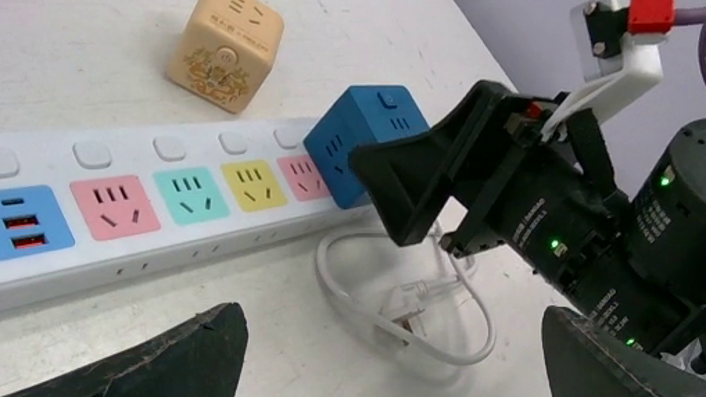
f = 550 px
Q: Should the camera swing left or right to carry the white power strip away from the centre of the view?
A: Right
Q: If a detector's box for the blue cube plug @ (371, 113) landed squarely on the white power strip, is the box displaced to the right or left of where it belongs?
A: Left
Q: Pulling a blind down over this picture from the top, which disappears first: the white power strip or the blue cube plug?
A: The blue cube plug
